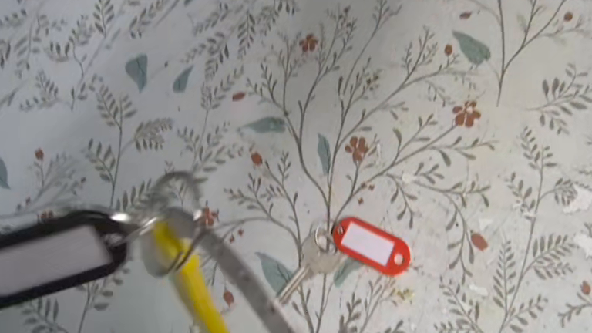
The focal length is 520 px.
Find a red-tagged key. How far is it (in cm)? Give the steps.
Location: (374, 247)
Endpoints: (333, 227), (409, 264)
Size in the image = sqrt((409 - 333)**2 + (264 - 227)**2) = 85 px
Actual size ~ 5.0 cm
Depth = focal length * actual size / size in the image = 520 * 5.0 / 85 = 30.6 cm
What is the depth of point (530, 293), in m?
0.29
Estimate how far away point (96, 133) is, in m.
0.38
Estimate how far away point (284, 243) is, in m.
0.32
